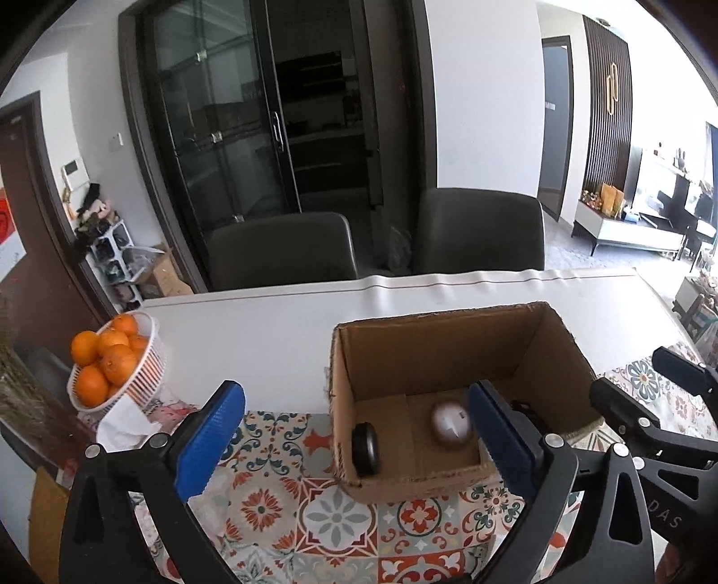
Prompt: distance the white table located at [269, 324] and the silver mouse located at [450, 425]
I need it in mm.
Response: Around 360 mm.

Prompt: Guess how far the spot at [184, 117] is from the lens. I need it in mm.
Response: Around 1009 mm.

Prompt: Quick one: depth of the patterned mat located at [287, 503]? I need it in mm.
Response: Around 259 mm.

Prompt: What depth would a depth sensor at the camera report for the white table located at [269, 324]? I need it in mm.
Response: Around 502 mm.

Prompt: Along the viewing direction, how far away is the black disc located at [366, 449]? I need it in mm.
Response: Around 253 mm.

